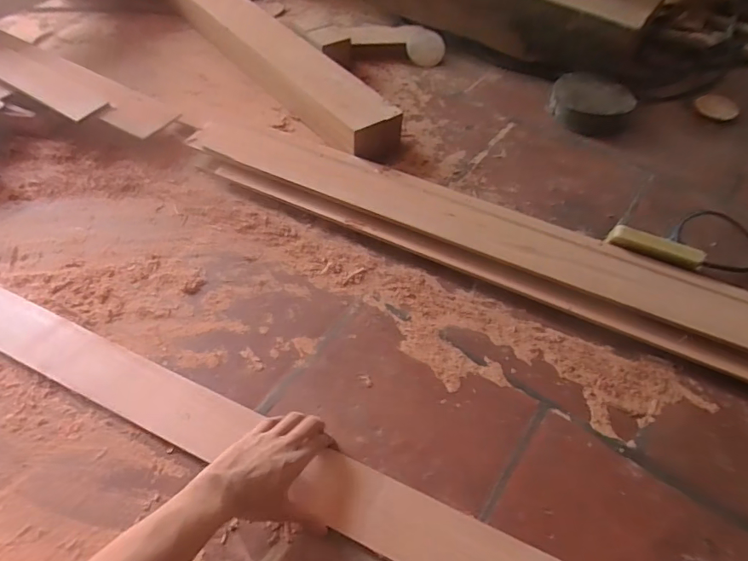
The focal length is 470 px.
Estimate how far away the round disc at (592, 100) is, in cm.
105.2
